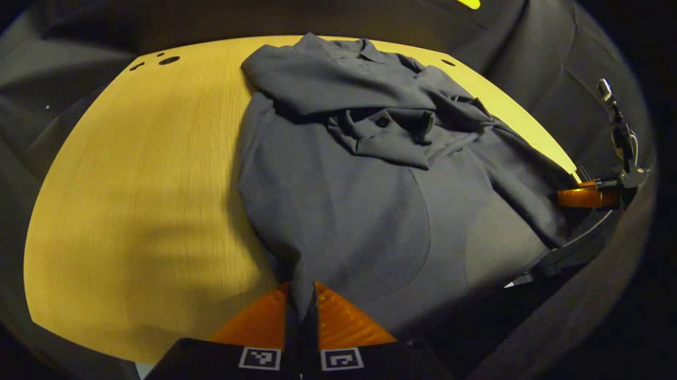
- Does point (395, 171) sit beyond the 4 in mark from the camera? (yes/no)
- Yes.
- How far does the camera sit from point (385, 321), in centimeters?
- 14.2 cm.
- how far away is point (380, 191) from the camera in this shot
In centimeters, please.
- 21.4 cm.
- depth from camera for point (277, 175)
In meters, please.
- 0.200 m.
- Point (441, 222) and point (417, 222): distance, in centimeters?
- 2.8 cm.
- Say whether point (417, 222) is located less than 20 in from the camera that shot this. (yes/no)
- Yes.
